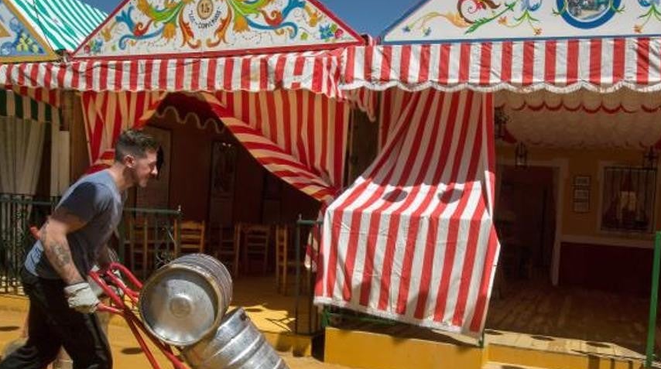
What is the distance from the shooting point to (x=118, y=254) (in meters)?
6.67

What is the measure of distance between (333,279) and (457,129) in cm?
157

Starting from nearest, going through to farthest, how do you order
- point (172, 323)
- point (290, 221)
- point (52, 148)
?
1. point (172, 323)
2. point (52, 148)
3. point (290, 221)

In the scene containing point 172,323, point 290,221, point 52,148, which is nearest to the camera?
point 172,323

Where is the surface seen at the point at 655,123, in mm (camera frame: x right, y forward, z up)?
(3538, 6751, 666)

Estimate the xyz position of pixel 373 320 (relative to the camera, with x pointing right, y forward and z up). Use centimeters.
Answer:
(34, 491, -107)

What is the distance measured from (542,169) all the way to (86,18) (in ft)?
24.4

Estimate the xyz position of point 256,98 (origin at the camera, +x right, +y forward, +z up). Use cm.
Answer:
(-65, 568, 76)

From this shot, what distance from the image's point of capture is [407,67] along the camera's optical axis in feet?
15.7

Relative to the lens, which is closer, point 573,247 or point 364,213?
point 364,213

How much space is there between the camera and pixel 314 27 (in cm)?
577

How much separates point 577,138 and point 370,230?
4.53 metres

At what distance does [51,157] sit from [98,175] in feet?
15.1

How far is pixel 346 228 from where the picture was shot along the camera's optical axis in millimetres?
4805

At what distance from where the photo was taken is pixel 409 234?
4.63 meters

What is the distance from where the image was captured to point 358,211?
476 centimetres

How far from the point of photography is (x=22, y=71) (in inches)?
242

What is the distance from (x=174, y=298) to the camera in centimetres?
299

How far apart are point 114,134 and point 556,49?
415 centimetres

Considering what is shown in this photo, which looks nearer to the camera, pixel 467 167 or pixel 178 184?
pixel 467 167

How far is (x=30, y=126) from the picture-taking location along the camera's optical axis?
7.60m

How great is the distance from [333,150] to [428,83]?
1.06m

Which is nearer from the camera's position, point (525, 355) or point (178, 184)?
point (525, 355)
